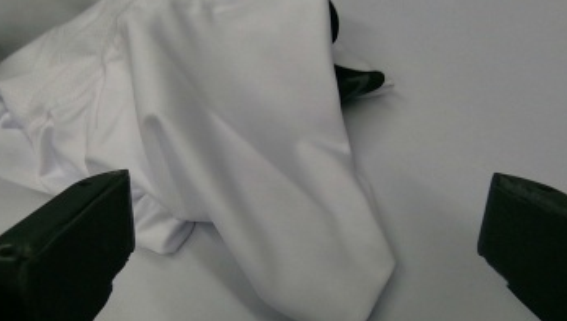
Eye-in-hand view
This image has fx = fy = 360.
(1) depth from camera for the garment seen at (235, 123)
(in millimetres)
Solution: 156 millimetres or so.
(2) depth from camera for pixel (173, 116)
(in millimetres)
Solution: 136 millimetres or so.
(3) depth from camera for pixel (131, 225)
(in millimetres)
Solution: 84 millimetres or so.
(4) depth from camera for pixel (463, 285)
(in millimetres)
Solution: 140 millimetres or so.
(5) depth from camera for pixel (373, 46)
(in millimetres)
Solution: 235 millimetres or so.
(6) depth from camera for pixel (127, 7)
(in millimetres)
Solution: 168 millimetres or so.
